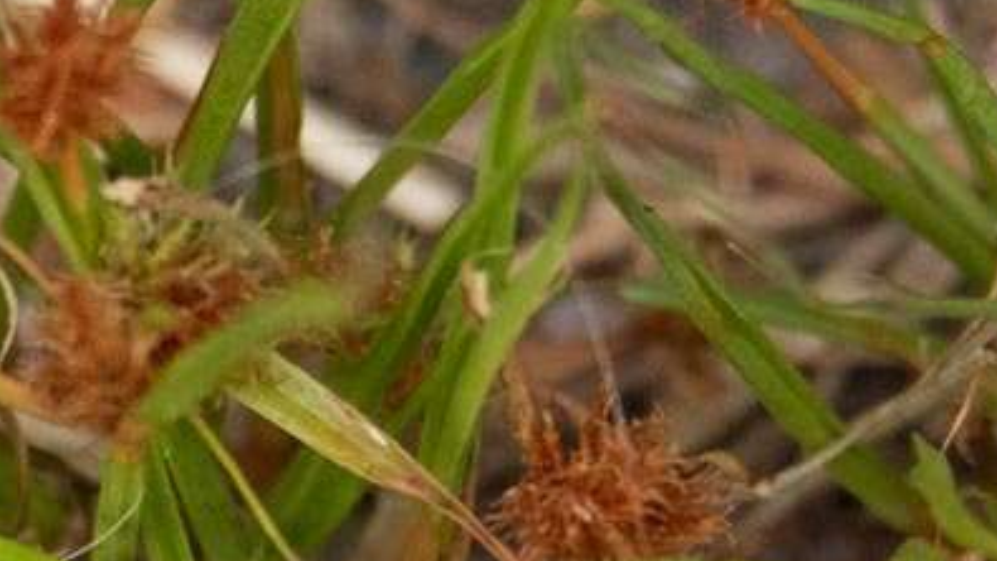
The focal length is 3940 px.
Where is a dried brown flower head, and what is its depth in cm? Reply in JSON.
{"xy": [145, 301], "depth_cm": 15.6}
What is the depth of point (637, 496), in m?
0.160
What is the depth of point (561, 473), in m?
0.161
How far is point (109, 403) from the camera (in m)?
0.155
